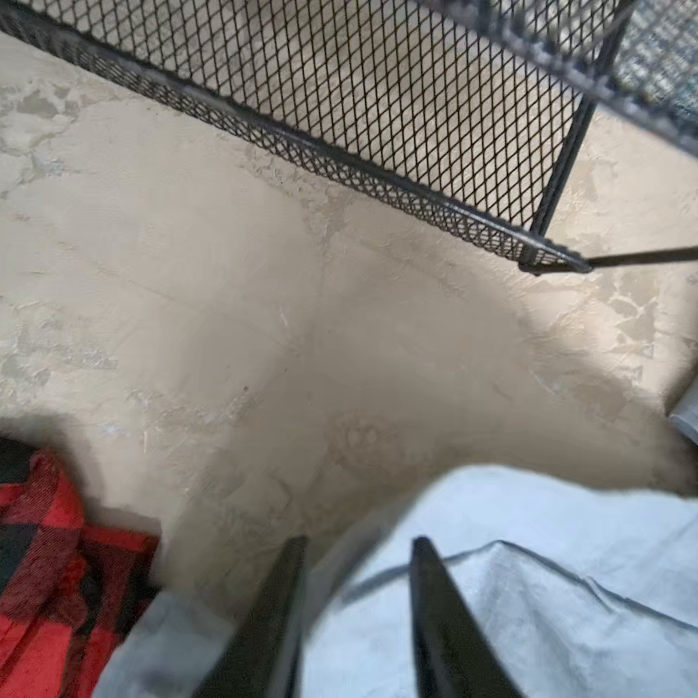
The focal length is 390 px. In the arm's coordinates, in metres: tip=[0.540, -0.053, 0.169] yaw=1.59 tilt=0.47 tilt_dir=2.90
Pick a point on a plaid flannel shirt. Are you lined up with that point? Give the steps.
Plaid flannel shirt: pixel (1, 606)
Spot straight below the gripper: (321, 423)
Offset right in the image ≈ -0.154 m
Offset up in the image ≈ -0.071 m
Image right, in the arm's axes = (cos(yaw), sin(yaw)) = (cos(1.59), sin(1.59)) = (-0.019, 1.000)
Image up, in the arm's axes = (-sin(yaw), cos(yaw)) = (-1.000, -0.019)
Move = offset right × image right + offset up × image up = -0.154 × (-0.019, 1.000) + (-0.071) × (-1.000, -0.019) = (0.074, -0.153) m
Goal = tip + move = (0.540, -0.053) + (0.074, -0.153) = (0.614, -0.206) m
Length of the move = √(0.074² + (-0.153)²) = 0.170 m
Lined up (within 0.02 m)? 0.170 ≥ 0.02, so no
